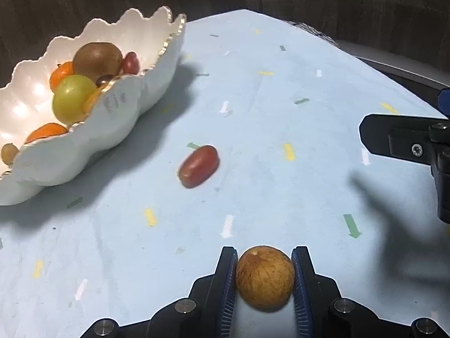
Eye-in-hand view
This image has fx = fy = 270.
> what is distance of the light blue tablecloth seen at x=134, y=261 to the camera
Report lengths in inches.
5.3 in
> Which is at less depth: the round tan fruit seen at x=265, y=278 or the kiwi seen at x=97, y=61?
The round tan fruit
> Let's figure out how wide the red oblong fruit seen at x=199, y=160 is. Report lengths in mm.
19 mm
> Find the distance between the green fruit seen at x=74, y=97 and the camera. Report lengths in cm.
18.7 cm
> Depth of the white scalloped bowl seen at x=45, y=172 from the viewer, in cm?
12.7 cm
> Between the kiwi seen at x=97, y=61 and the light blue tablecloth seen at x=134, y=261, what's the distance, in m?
0.225 m
